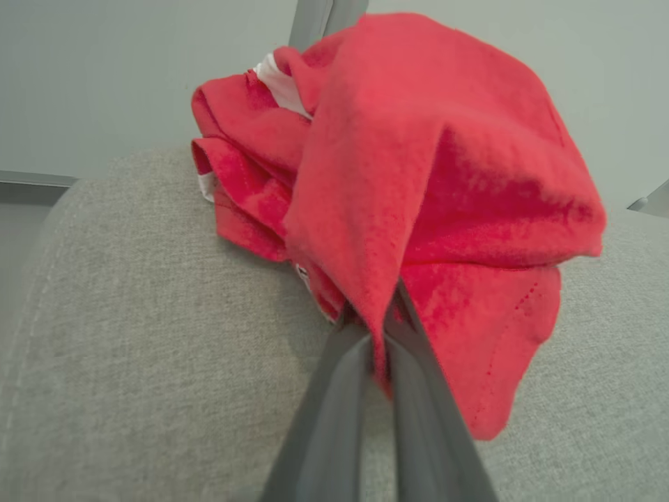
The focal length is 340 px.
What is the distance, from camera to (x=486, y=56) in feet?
0.413

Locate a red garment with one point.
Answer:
(435,175)

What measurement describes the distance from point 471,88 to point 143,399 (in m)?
0.151

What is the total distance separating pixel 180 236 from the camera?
0.158 metres

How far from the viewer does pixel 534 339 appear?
0.361 ft

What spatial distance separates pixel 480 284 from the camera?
0.105 metres

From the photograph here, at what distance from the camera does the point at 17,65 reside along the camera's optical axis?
36.7 cm

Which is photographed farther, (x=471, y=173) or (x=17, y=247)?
(x=17, y=247)

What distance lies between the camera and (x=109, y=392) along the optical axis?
0.376 feet

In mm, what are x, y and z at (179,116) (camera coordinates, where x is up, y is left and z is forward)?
(172, 197, 449)

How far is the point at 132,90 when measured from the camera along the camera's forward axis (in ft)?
1.357

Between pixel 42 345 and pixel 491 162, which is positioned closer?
pixel 491 162

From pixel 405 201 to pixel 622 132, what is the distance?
0.821 metres

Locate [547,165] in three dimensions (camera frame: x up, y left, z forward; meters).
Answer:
(0.026, -0.065, 0.098)

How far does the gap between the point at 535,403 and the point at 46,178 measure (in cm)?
60.2

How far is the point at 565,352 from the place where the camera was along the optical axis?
0.532ft

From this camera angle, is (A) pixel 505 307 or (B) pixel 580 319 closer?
(A) pixel 505 307

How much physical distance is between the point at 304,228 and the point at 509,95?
0.091 m
